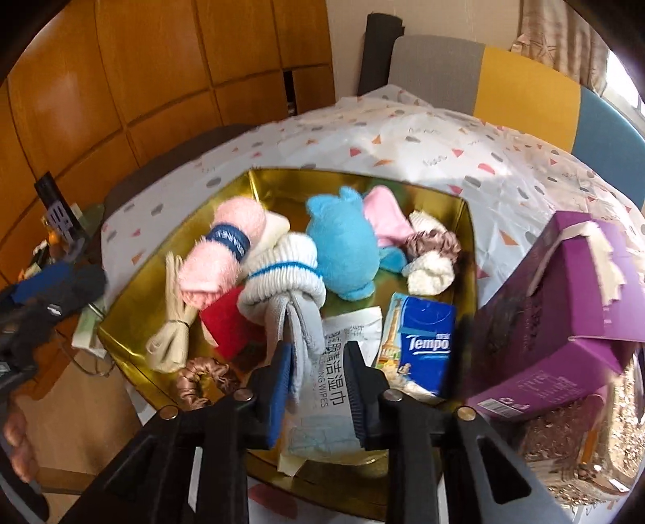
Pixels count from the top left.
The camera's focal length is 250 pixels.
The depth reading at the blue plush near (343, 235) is 172 millimetres.
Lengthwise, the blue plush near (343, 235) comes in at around 87 millimetres.
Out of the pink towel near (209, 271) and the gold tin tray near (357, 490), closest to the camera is the gold tin tray.
